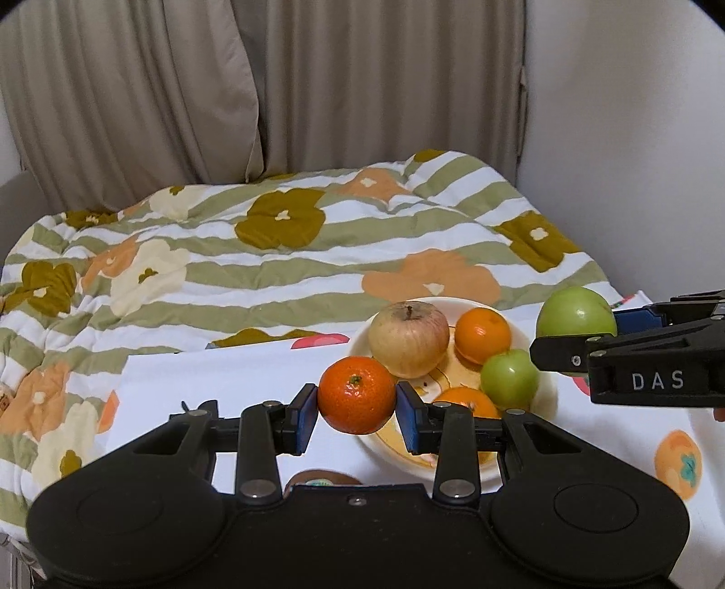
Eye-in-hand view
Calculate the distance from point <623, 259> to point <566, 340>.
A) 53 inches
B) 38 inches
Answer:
B) 38 inches
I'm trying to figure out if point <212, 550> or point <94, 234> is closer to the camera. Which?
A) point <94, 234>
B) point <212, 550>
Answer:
B) point <212, 550>
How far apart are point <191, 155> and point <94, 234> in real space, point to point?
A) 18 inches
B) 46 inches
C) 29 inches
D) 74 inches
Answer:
A) 18 inches
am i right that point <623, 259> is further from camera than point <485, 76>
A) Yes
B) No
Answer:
B) No
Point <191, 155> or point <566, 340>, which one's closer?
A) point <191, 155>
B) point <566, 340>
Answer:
B) point <566, 340>
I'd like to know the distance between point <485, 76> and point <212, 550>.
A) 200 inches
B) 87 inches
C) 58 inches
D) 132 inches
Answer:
C) 58 inches
